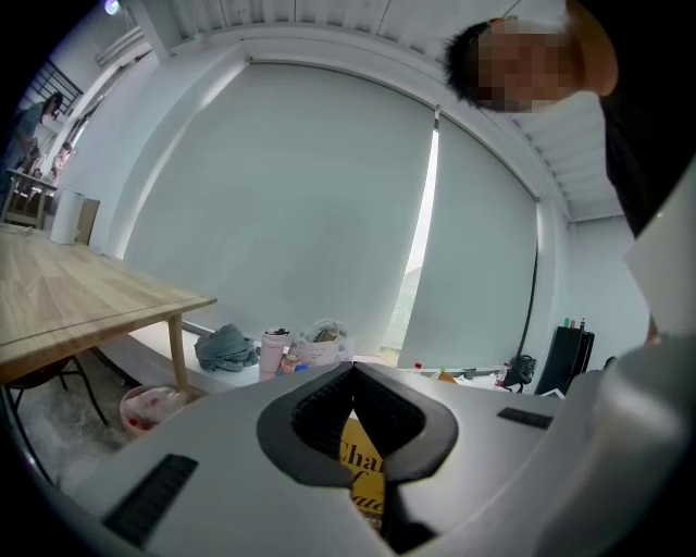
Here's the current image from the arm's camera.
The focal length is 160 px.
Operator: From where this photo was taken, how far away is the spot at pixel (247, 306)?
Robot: 74.9 cm.
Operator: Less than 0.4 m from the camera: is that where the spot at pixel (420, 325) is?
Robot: No.
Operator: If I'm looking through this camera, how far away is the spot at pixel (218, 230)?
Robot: 69.6 cm.
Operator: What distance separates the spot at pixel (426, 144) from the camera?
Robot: 93.4 cm.
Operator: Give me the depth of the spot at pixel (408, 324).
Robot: 90.2 cm.
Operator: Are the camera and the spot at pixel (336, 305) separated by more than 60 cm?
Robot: Yes.
